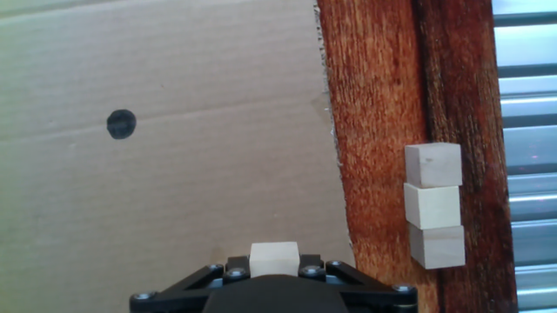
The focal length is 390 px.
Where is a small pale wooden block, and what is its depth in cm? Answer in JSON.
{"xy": [438, 243], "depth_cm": 28.8}
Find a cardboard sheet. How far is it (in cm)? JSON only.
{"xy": [128, 209], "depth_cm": 29.9}
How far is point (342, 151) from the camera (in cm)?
31.0
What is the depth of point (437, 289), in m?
0.32
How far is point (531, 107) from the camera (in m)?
0.31
